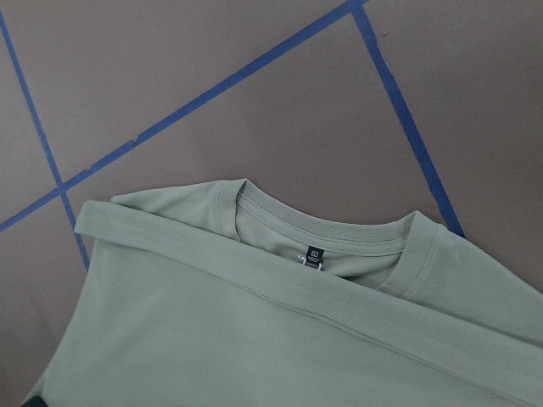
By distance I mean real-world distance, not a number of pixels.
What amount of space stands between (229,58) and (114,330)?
0.320 meters

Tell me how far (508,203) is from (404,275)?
95 millimetres

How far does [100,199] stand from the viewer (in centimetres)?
44.9

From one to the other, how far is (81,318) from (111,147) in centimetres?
20.8

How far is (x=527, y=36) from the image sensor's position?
285mm

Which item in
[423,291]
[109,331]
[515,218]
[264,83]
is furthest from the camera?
[109,331]

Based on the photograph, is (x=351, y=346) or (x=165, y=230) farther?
(x=165, y=230)

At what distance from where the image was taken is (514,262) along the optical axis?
29.3cm

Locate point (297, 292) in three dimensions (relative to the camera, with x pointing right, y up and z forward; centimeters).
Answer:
(2.2, -8.2, 35.3)

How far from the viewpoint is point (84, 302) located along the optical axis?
0.464 metres

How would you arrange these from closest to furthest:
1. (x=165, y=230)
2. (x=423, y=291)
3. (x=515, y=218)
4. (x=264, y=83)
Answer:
(x=515, y=218) < (x=423, y=291) < (x=264, y=83) < (x=165, y=230)

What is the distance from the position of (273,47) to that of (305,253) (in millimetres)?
190

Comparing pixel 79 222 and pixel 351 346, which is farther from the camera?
pixel 79 222

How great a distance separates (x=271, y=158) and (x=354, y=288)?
0.455 ft

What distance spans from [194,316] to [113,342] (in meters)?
0.114

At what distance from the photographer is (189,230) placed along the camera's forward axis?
0.399m

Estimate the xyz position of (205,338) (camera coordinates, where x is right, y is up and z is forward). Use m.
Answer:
(-0.068, -0.139, 0.398)

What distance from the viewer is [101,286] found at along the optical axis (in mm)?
452

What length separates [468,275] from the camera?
1.002 ft

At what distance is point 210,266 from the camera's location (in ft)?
1.280

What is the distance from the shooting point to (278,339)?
369 millimetres

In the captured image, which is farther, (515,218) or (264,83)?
(264,83)

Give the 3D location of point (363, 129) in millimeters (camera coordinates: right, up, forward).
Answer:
(77, 62, 333)
